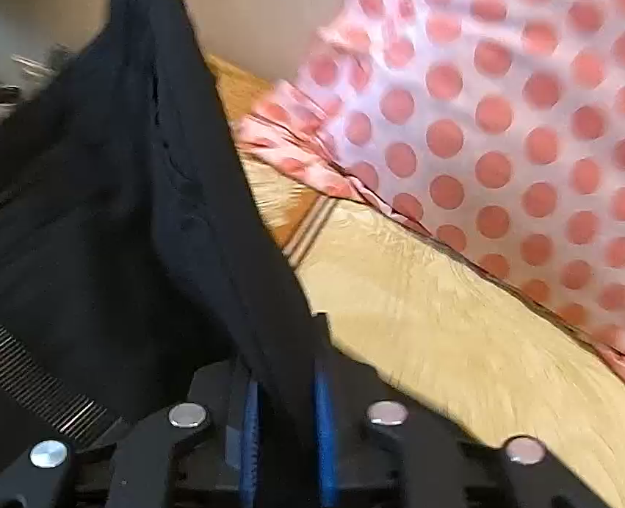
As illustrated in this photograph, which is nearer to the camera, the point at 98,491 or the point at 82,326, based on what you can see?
the point at 98,491

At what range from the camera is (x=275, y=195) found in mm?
323

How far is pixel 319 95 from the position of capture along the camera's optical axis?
1.275 ft

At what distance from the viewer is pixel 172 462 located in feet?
0.212

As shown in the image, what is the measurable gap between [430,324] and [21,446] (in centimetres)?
24.6

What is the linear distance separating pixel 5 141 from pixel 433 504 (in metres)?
0.282

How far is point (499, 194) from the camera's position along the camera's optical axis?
0.319 m

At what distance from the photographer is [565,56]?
26.8cm

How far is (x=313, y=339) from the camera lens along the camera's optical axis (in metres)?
0.104

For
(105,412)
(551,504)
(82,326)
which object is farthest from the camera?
(82,326)

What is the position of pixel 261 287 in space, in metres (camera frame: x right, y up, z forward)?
(-0.012, -0.008, 0.101)

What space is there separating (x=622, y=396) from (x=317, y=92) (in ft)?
1.274

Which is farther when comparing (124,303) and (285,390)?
(124,303)

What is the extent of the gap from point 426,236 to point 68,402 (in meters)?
0.285

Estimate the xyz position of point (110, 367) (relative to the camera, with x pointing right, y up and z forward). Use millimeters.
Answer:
(-87, -51, 179)

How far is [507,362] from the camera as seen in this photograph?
0.292 m

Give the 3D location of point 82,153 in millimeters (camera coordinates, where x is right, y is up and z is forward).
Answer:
(-138, 59, 241)

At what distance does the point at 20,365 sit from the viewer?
0.159 metres

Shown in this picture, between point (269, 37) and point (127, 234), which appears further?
point (269, 37)

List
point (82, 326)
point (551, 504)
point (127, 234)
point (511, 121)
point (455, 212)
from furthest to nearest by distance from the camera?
point (455, 212) > point (511, 121) > point (127, 234) > point (82, 326) > point (551, 504)

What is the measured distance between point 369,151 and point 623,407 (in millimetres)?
314

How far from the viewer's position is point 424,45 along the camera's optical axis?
0.990ft

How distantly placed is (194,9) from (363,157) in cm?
29.5
